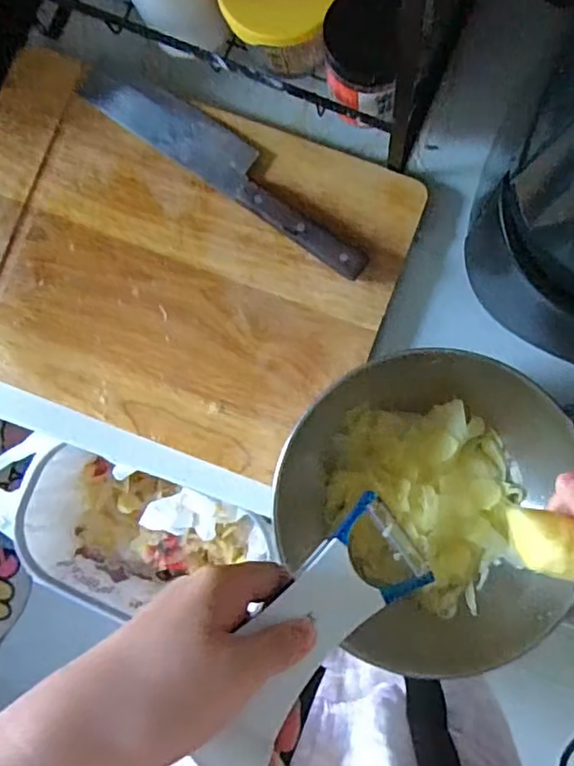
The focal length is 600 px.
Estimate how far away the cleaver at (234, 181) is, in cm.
50.3
